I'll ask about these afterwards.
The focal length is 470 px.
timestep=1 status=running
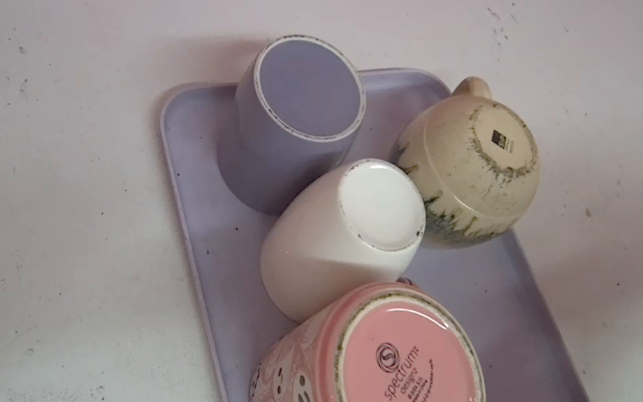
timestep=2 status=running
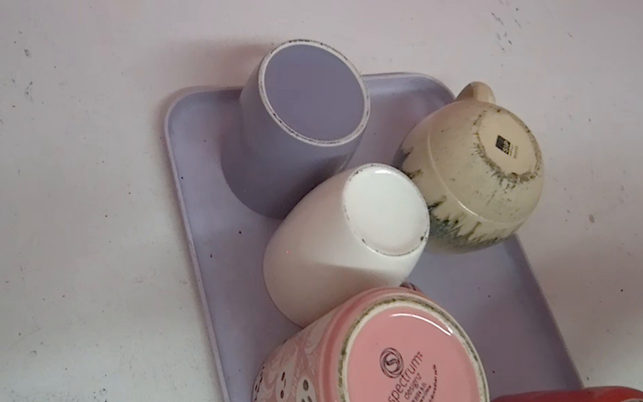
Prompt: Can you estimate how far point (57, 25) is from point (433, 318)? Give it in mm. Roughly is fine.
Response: 332 mm

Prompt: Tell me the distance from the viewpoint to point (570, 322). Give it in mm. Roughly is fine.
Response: 413 mm

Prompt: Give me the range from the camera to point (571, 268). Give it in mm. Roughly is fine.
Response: 438 mm

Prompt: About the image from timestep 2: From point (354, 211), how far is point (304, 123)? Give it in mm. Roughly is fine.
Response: 64 mm

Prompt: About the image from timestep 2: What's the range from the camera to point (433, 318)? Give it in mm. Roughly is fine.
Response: 224 mm

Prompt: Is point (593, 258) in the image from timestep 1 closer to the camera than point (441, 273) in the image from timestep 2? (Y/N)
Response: N

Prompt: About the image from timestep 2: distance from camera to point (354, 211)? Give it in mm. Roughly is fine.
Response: 249 mm

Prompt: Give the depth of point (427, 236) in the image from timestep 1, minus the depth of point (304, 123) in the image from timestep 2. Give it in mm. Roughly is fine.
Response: 75 mm

